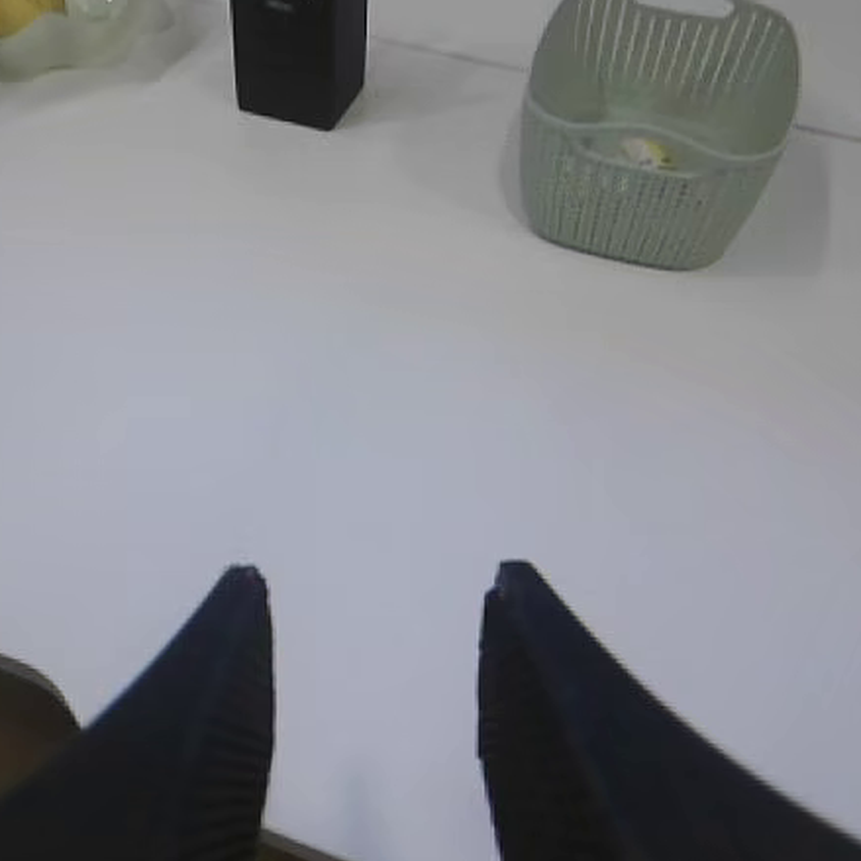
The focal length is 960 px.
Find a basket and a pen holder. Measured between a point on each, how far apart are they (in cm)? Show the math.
Basket: at (659, 112), depth ~ 70.7 cm
Pen holder: at (297, 40), depth ~ 64.3 cm
Gap in the image plane ~ 26.1 cm
Depth gap = 70.7 - 64.3 = 6.4 cm
Total distance = sqrt(gap in the image plane**2 + depth gap**2) = sqrt(26.1**2 + 6.4**2) = 26.9 cm
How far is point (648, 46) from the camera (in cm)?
68.4
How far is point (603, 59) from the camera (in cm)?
69.5
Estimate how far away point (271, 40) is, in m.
0.65
